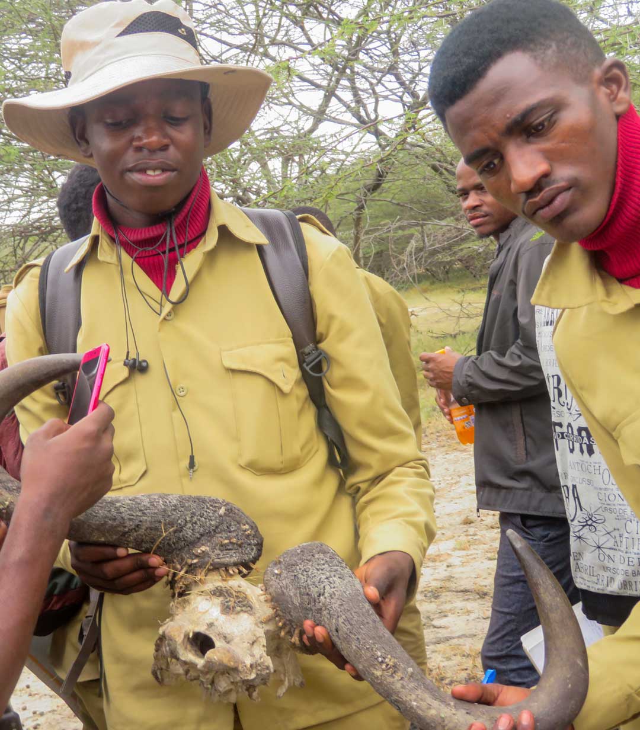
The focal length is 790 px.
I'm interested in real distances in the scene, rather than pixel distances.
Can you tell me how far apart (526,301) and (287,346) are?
175 centimetres

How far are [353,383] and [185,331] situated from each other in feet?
1.68

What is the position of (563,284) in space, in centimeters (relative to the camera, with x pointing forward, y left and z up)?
(203, -63, 21)

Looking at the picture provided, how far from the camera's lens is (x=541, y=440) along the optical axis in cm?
374

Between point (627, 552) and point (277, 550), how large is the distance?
3.96ft

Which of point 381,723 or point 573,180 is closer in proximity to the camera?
point 573,180

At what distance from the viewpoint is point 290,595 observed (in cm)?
213

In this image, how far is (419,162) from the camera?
28.7 ft

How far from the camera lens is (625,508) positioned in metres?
2.66

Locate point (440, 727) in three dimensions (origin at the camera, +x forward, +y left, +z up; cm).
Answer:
(173, -27, -80)

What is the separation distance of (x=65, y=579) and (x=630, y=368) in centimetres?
178

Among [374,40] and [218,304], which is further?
[374,40]

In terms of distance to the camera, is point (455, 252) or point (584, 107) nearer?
point (584, 107)

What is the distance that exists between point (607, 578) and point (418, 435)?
1280mm

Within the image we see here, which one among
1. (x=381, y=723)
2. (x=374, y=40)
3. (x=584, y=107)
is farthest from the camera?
(x=374, y=40)

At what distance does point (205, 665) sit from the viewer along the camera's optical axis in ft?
6.71

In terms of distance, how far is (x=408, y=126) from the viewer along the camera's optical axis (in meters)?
6.52

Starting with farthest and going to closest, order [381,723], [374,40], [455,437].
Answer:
1. [455,437]
2. [374,40]
3. [381,723]

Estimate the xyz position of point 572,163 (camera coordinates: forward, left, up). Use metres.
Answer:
(1.80, -0.58, 0.46)

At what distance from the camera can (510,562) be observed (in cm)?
367

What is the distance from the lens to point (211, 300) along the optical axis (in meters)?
2.33

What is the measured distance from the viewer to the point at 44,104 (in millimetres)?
2301

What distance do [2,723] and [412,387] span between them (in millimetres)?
2233
